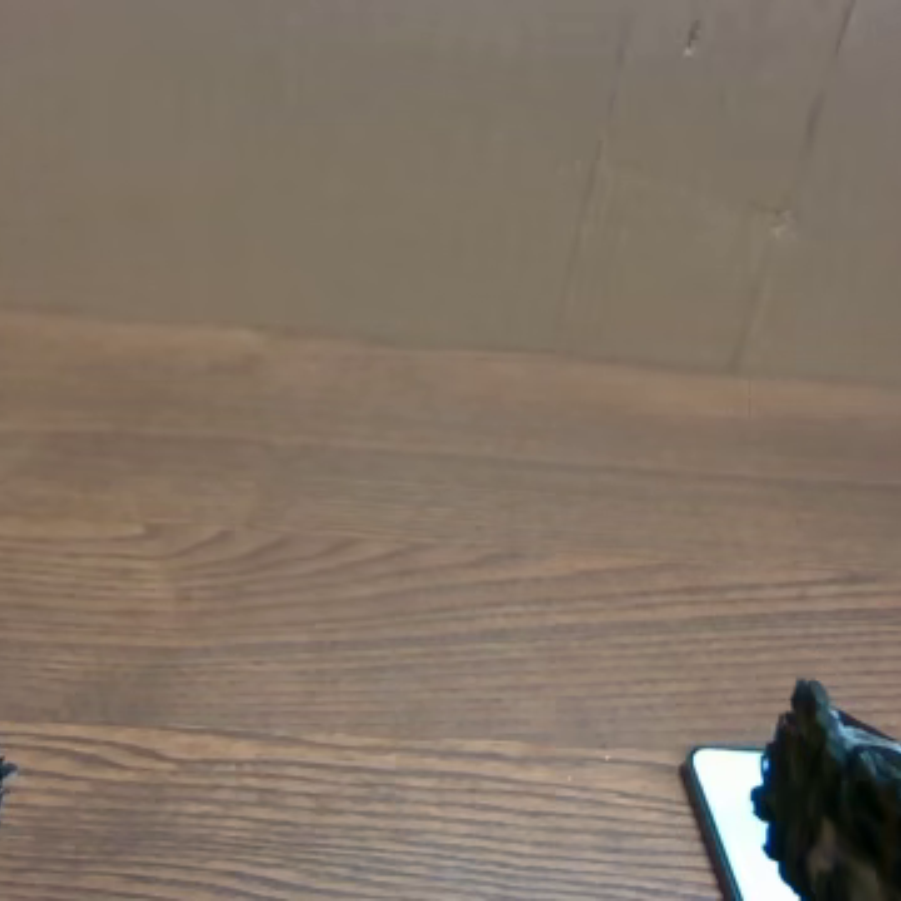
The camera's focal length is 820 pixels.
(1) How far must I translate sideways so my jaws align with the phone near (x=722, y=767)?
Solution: Looks like 121 millimeters right.
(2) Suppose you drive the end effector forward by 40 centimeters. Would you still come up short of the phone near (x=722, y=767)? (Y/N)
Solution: N
